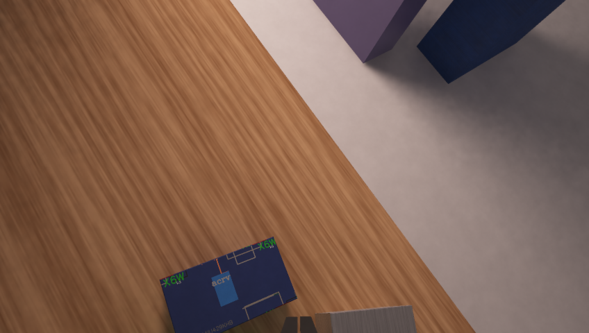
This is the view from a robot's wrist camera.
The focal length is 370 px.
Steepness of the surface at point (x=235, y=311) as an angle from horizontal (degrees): 0
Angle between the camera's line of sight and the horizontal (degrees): 64
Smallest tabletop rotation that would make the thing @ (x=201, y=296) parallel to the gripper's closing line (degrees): 22
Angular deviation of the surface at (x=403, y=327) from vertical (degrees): 90
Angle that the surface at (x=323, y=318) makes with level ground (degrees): 90
